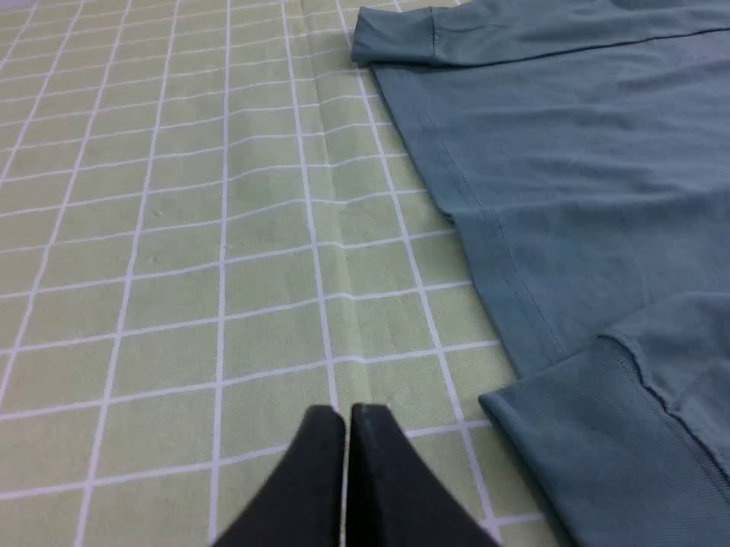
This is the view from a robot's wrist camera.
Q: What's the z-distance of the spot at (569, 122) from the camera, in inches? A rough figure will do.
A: 16in.
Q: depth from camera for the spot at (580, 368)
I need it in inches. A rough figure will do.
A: 11in.
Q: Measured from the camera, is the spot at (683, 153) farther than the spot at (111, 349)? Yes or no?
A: Yes.
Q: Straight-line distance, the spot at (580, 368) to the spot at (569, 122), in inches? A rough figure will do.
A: 8in.
